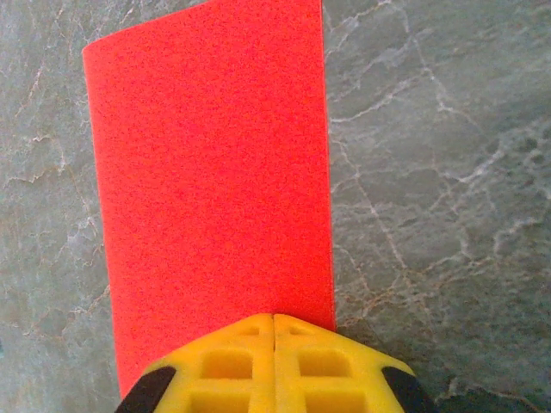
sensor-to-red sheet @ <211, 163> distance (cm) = 8.2
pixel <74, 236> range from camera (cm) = 13.2
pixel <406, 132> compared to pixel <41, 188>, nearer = pixel <406, 132>
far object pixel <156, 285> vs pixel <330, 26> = pixel <156, 285>
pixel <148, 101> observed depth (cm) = 9.4
